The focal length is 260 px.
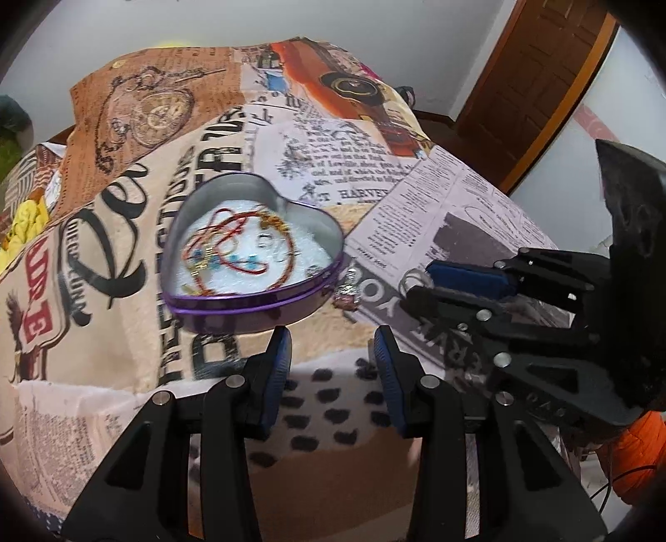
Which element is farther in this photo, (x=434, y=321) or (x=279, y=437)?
(x=434, y=321)

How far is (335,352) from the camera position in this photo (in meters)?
0.126

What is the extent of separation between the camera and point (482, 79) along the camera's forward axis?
4.260 ft

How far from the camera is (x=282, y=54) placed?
48.5 cm

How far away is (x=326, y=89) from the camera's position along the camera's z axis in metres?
0.476

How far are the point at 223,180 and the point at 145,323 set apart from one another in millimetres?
104

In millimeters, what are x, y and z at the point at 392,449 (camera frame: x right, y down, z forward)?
(27, 82, 93)

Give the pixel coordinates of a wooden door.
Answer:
[537,84]

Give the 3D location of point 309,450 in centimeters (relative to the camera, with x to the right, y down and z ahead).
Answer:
(-1.1, 8.0, 9.1)

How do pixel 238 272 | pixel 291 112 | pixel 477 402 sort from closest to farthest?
pixel 477 402, pixel 238 272, pixel 291 112

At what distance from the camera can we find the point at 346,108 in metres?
0.463

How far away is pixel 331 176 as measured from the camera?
212 mm

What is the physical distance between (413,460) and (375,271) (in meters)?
0.116

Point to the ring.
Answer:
(411, 278)

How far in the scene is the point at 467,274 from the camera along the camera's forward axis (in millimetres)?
138

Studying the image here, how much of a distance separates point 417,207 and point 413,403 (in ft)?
0.581

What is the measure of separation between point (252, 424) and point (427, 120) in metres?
2.245

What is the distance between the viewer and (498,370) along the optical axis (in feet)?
0.262

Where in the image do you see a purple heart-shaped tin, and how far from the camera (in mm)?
[254, 308], 111 mm

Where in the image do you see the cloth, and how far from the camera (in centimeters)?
[374,175], 22.4 centimeters

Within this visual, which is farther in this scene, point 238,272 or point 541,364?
point 238,272
